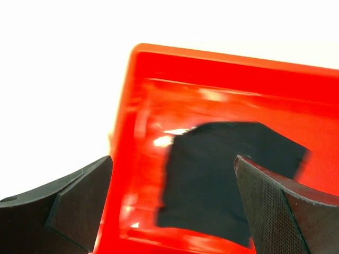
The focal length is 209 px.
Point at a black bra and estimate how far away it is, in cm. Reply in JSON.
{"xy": [223, 180], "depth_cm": 30.9}
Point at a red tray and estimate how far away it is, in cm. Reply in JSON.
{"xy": [143, 106], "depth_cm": 33.0}
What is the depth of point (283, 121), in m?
0.323
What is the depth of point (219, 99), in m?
0.331
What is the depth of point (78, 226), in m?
0.097
